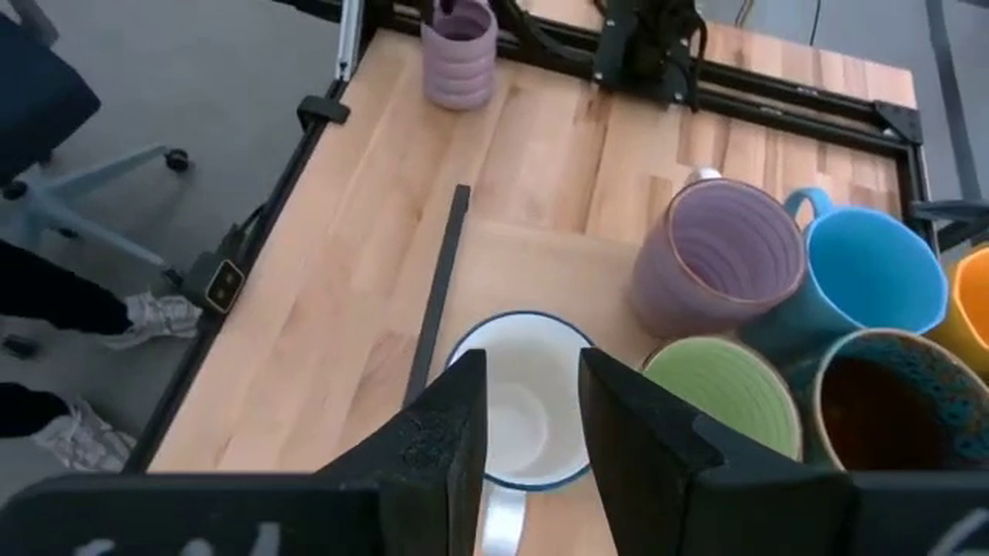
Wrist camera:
- Fingertips to the white mug at pixel 518,420: how far?
A. 23 cm B. 12 cm C. 6 cm
- A.
